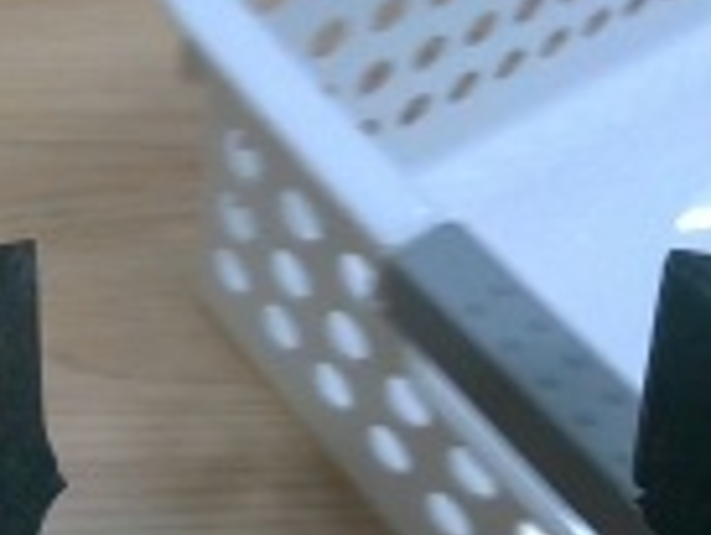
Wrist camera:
real distance the surface at [189, 168] to the surface at [480, 85]: 3 inches.
measured depth of the surface at [583, 459]: 4 inches.
the surface at [563, 189] ↔ the surface at [168, 257] distance: 4 inches.
3D dist the surface at [583, 459] to the surface at [220, 267]: 4 inches.
